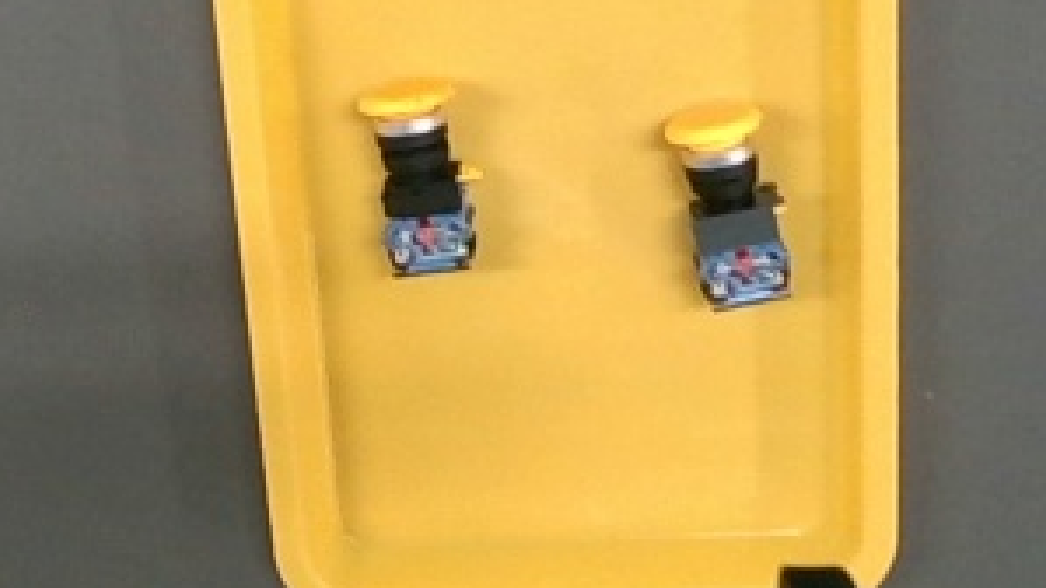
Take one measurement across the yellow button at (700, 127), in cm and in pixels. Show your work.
Physical span: about 3.6 cm
Edges: (666, 127), (757, 127)
Span in pixels = 757 - 666 = 91 px
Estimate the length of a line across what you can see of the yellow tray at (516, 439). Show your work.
Physical span: about 26.5 cm
Edges: (243, 248), (896, 208)
Span in pixels = sqrt((896 - 243)^2 + (248 - 208)^2) = 654 px
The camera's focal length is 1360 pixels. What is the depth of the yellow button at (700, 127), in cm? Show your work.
Distance = focal length * physical span / span in pixels = 1360 * 3.6 / 91 = 53.8 cm
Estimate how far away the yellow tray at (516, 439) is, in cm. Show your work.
Distance = focal length * physical span / span in pixels = 1360 * 26.5 / 654 = 55.1 cm
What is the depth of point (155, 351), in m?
0.61
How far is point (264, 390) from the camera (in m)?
0.58
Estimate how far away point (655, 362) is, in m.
0.59
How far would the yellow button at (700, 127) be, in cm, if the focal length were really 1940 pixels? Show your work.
Distance = focal length * physical span / span in pixels = 1940 * 3.6 / 91 = 76.7 cm
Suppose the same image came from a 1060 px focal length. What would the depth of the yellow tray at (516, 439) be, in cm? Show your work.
Distance = focal length * physical span / span in pixels = 1060 * 26.5 / 654 = 43.0 cm
